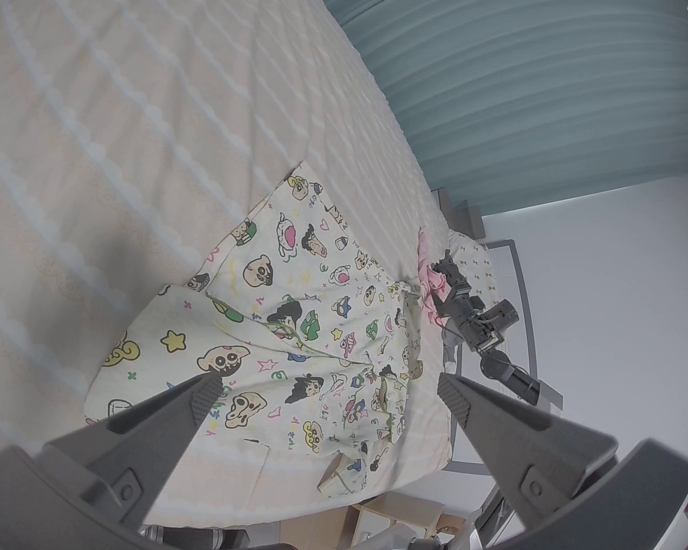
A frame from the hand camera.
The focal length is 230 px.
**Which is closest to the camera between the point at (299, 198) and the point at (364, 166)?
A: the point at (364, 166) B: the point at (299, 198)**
B

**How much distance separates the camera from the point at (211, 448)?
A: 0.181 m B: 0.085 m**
A

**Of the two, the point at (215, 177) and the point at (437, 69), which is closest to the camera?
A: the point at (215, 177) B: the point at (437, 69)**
A

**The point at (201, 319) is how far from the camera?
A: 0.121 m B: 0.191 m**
B

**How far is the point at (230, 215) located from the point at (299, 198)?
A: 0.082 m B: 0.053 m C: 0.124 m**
C

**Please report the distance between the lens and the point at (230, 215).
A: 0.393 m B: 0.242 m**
B

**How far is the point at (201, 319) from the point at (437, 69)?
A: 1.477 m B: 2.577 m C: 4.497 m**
A

